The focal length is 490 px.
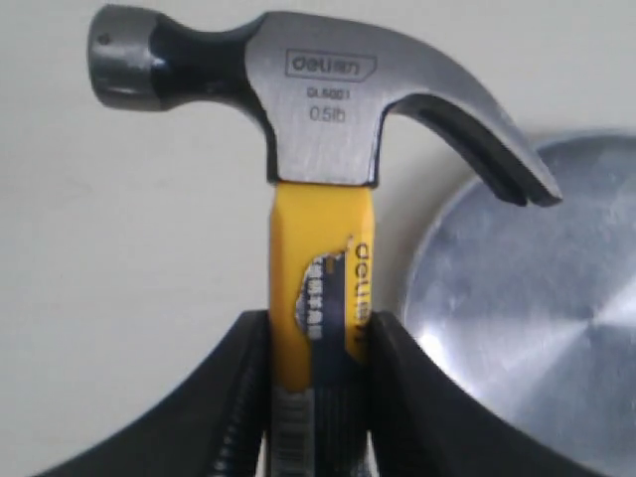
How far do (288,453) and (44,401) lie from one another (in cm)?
21.6

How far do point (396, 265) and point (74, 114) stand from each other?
0.600 feet

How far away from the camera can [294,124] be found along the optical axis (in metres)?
0.095

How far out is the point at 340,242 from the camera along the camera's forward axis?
0.098 meters

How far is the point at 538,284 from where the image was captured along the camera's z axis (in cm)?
25.1

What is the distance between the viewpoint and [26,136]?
0.829 ft

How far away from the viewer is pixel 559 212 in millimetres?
248

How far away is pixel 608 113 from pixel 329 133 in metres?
0.219

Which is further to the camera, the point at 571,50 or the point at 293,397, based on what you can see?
the point at 571,50

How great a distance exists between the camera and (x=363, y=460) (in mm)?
99

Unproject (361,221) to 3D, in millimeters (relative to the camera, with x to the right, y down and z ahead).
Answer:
(9, 1, 98)

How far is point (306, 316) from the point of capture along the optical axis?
0.317 feet

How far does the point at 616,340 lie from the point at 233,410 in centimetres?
24.3

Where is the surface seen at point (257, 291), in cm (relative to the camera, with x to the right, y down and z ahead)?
(-3.0, 3.9, 25.5)

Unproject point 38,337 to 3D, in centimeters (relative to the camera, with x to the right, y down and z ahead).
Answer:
(-14.3, 6.2, 25.5)

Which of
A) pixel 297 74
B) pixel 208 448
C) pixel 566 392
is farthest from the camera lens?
pixel 566 392

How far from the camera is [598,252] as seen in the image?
24.8 cm

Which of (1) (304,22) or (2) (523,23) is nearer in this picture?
(1) (304,22)

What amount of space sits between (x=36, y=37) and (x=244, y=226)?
0.143m

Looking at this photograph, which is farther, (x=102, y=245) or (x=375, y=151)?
(x=102, y=245)

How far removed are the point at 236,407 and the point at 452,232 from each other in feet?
0.625

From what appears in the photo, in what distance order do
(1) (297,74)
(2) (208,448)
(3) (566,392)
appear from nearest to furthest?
(2) (208,448), (1) (297,74), (3) (566,392)

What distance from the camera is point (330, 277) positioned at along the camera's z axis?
97mm
